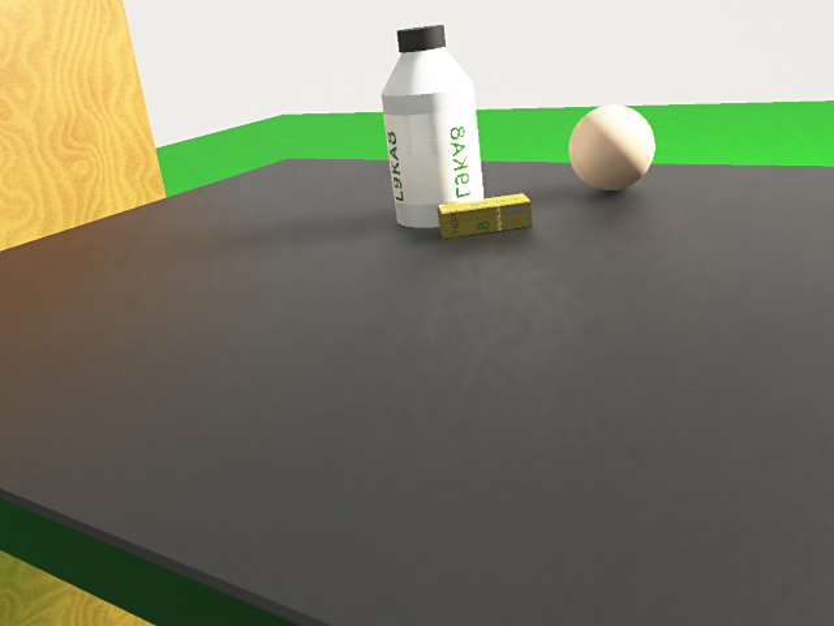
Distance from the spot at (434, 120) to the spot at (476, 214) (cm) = 6.5 cm
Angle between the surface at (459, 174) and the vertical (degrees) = 0°
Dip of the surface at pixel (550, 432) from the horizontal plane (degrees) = 0°
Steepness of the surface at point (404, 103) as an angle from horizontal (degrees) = 90°
